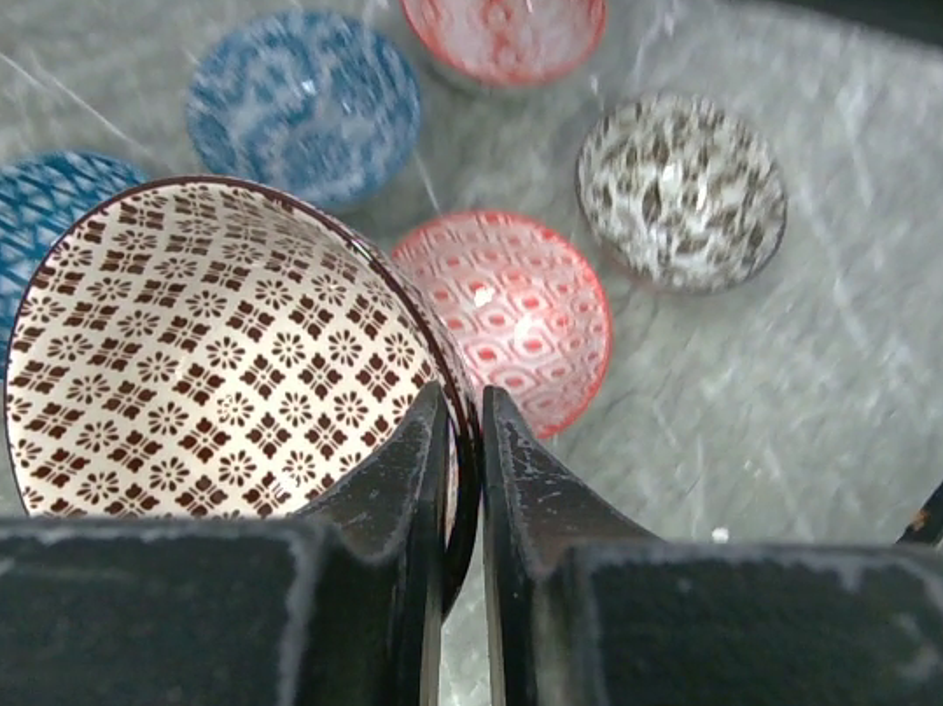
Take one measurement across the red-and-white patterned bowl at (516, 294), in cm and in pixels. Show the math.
Real span ≈ 11.3 cm
Edge pixels: (459, 213), (586, 407)
Apparent span = √((586 - 459)² + (407 - 213)²) = 232 px
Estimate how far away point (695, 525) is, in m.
0.367
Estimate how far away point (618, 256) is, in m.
0.391
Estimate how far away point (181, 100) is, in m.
0.407
